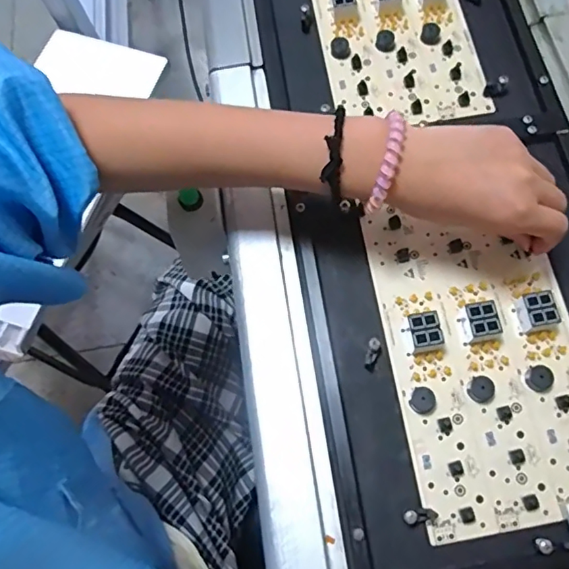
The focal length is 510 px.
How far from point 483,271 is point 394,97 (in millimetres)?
171

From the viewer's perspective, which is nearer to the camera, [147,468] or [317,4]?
[317,4]

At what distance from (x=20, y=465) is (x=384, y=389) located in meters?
0.23

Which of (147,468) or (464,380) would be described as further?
(147,468)

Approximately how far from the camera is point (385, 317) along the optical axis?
14.50 inches

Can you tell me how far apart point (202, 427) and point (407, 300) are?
322mm

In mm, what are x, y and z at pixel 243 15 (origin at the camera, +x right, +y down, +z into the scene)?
(-36, -242, 465)

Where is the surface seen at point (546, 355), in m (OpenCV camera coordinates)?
(0.183, 0.050, 0.344)

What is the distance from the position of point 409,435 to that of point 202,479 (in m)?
0.31

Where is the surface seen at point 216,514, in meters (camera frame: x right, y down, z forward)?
(-0.068, 0.238, 0.547)

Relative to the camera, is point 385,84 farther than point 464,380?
Yes

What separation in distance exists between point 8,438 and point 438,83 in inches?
16.05

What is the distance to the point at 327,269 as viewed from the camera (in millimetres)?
386

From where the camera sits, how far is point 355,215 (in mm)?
395

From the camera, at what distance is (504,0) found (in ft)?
1.47

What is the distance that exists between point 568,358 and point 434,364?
94 mm

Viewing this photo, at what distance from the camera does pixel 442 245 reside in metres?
0.38

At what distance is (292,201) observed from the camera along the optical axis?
39.5 centimetres

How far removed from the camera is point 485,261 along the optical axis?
0.37 meters

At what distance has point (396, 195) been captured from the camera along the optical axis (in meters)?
0.31

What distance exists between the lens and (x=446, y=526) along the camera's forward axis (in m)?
0.32

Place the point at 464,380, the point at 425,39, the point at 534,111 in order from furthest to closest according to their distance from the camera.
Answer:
the point at 425,39, the point at 534,111, the point at 464,380

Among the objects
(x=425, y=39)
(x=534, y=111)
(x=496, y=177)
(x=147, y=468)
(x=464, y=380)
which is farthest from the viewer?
(x=147, y=468)
